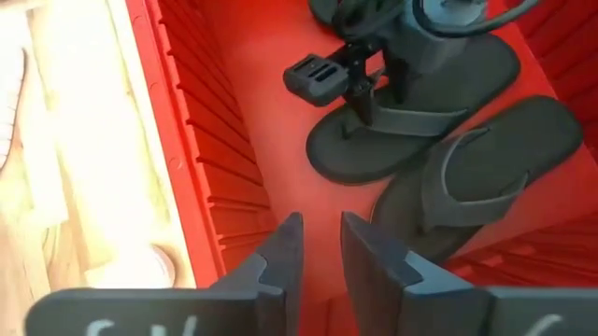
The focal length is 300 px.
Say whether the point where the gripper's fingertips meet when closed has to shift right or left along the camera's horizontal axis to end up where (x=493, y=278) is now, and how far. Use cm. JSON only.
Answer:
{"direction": "right", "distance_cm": 15.6}

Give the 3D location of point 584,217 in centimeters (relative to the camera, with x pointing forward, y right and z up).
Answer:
(34.1, 32.7, -5.4)

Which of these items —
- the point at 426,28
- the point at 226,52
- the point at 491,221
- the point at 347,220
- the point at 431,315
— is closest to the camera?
the point at 431,315

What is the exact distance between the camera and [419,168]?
35.7cm

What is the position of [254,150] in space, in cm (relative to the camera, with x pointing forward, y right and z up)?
(42.0, -5.9, 2.6)

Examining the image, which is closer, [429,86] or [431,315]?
[431,315]

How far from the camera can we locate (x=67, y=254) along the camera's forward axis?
415 millimetres

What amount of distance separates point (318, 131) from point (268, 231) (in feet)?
0.458

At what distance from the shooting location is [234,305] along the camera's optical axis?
0.035m

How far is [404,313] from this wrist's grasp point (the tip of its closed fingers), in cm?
5.2

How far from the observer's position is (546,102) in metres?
0.356

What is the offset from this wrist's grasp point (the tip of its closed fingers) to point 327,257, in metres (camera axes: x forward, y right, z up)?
(0.269, 0.027, -0.091)

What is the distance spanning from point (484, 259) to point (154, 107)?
1.125 feet

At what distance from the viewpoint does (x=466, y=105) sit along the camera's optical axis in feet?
1.170

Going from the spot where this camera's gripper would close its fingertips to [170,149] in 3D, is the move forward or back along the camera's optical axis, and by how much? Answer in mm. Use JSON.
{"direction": "forward", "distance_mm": 113}

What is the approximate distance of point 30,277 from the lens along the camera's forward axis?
16.22 inches

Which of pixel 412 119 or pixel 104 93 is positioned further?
pixel 104 93

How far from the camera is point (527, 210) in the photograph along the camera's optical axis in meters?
0.359

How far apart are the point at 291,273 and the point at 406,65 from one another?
0.282 m

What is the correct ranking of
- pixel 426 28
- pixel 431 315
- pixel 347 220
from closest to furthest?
1. pixel 431 315
2. pixel 347 220
3. pixel 426 28

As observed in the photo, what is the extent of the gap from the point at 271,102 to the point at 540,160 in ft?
1.106

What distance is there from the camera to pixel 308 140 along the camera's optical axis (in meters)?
0.393

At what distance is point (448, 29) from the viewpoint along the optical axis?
0.212m

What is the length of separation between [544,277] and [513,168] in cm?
15.9

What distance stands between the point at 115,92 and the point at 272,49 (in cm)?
25.0

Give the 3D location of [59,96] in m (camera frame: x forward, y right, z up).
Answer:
(0.468, -0.372, 0.114)
